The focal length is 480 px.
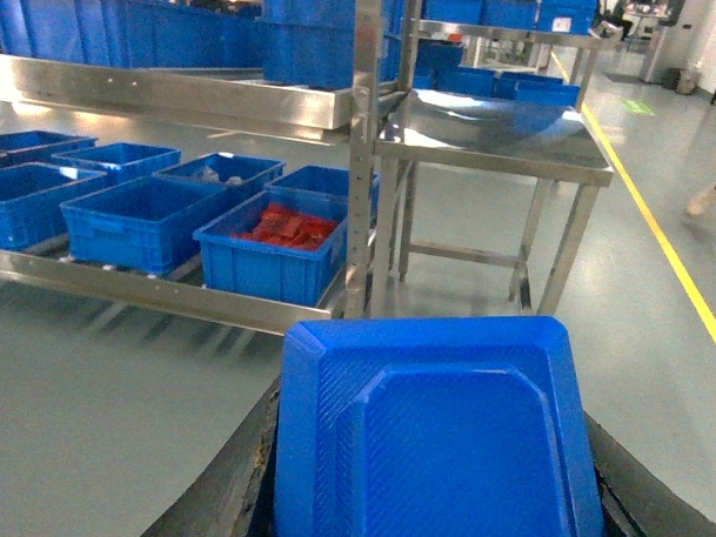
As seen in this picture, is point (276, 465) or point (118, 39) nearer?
point (276, 465)

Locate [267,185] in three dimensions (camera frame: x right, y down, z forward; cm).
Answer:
(-32.1, -29.7, 171.6)

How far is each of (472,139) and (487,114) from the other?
28.2 cm

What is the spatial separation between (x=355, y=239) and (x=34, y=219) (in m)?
1.00

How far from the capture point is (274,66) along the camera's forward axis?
4.782ft

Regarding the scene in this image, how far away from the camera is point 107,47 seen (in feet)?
3.58

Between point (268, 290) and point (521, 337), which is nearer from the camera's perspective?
point (521, 337)

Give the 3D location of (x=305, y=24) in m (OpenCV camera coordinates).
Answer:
(-0.150, -0.699, 1.379)

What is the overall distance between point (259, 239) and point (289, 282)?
26.8 centimetres

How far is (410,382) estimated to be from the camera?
2.62 inches

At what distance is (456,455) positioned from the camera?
0.07 meters

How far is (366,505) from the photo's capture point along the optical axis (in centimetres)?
6.1

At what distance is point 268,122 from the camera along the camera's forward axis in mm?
1022

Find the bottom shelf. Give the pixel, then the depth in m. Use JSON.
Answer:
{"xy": [144, 292], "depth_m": 1.364}

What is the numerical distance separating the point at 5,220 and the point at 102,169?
499 millimetres

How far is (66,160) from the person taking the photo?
6.142 feet

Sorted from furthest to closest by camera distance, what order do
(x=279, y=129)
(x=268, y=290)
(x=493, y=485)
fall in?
(x=268, y=290) → (x=279, y=129) → (x=493, y=485)

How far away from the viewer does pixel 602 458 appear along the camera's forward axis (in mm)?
71

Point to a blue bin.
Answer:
(136, 217)
